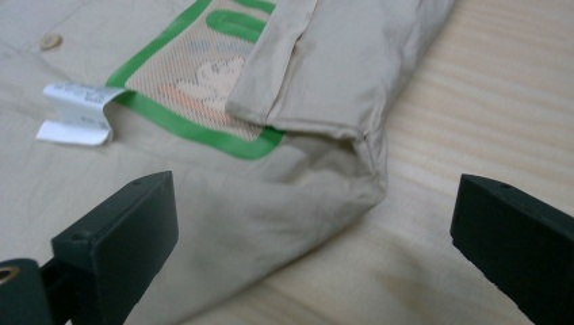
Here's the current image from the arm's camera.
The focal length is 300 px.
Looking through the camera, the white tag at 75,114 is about 12.5 centimeters away.
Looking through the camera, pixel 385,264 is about 10.6 centimeters away.
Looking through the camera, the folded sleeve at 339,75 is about 12.1 centimeters away.
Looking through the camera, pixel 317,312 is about 9.9 centimeters away.
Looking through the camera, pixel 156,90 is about 14.5 centimeters away.
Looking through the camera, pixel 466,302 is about 10.0 centimeters away.
